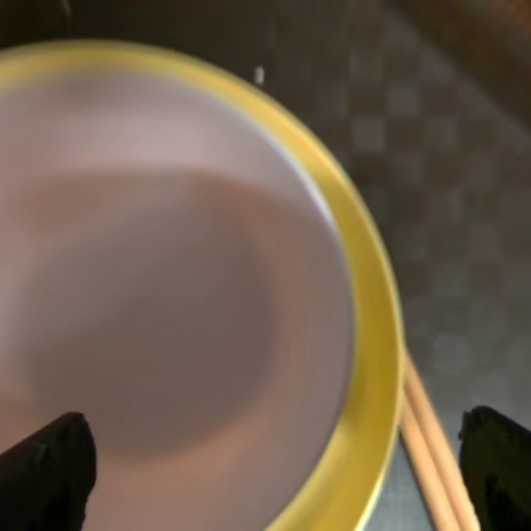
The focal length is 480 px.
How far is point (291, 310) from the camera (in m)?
0.154
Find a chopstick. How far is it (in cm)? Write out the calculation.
Position in the image: (424, 435)
Edge pixels: (410, 453), (446, 439)
Apparent size = sqrt((446 - 410)^2 + (453 - 439)^2) = 39 px
True size ≈ 1.2 cm
Distance = focal length * true size / apparent size = 480 * 1.2 / 39 = 14.8 cm
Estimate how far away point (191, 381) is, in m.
0.153
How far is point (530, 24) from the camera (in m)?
0.167
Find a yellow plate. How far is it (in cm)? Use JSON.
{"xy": [332, 503], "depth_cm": 13.7}
